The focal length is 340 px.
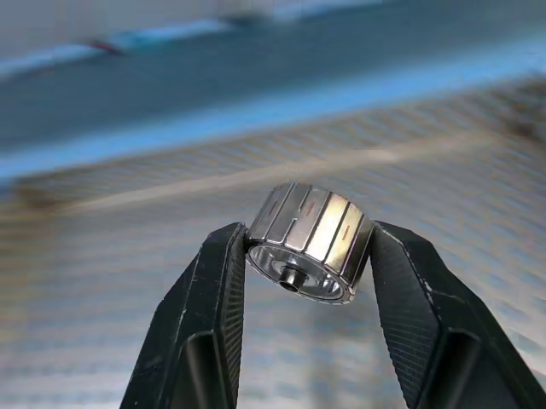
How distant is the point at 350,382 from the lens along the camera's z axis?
5.89 inches

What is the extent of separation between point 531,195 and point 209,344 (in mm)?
211

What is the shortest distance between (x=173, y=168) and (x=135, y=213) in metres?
0.05

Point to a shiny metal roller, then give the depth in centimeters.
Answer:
(310, 242), 8.8 centimeters

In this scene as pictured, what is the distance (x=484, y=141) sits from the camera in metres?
0.23

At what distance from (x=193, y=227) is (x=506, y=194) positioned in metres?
0.20

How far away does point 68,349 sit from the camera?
19.5 cm

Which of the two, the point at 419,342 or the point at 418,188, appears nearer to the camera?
the point at 419,342

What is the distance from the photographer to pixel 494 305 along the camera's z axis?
157 mm

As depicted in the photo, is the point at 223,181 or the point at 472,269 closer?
the point at 472,269

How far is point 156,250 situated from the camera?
0.23 m

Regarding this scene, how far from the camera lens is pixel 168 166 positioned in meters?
0.27

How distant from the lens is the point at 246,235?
0.10 meters

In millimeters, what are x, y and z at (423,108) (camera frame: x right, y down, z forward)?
(109, -65, 228)

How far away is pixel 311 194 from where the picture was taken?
0.10 m

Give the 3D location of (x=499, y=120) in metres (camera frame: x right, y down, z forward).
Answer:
(0.160, -0.057, 0.225)

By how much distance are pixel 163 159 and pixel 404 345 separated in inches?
9.30

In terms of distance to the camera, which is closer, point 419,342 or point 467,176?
point 419,342
